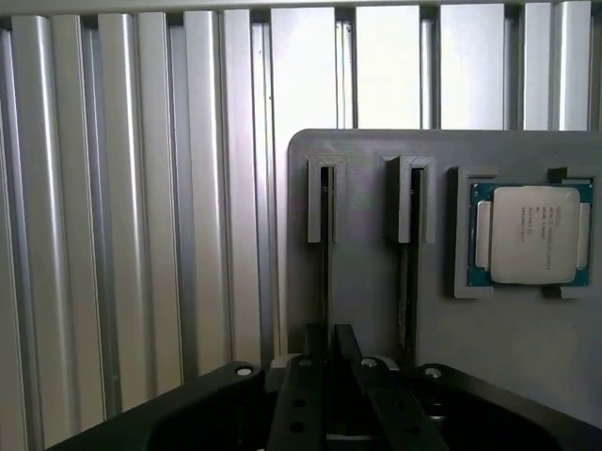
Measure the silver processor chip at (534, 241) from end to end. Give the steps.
Physical size ≈ 4.2 cm
Edges: (532, 284), (537, 186)
Apparent size = √((537 - 532)² + (284 - 186)²) = 98 px
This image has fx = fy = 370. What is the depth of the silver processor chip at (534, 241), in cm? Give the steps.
Depth = focal length × physical size / apparent size = 370 × 4.2 / 98 = 15.9 cm
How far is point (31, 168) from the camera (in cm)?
18.0
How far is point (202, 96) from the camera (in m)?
0.178
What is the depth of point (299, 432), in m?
0.078
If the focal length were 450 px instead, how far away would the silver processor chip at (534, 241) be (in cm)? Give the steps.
Depth = focal length × physical size / apparent size = 450 × 4.2 / 98 = 19.3 cm
